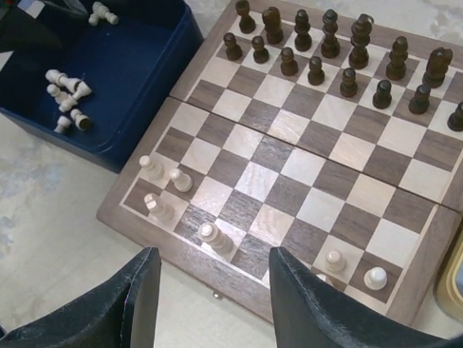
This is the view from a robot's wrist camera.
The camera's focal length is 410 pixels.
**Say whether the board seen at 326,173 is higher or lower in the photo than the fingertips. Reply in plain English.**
In the photo, the board seen at 326,173 appears higher than the fingertips.

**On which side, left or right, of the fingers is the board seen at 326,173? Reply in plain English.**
To center on the board seen at 326,173, the arm must translate right.

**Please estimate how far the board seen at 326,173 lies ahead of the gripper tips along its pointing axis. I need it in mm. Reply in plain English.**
Ignoring sideways offset, the board seen at 326,173 is ahead of the fingertips along the approach axis by 163mm.

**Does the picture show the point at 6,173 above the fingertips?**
Yes.

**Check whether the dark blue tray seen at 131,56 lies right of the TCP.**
No.

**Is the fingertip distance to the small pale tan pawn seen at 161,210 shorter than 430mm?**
Yes.

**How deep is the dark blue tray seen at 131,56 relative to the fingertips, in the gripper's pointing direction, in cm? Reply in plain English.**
The axial distance from the jaws to the dark blue tray seen at 131,56 is 36.3cm.

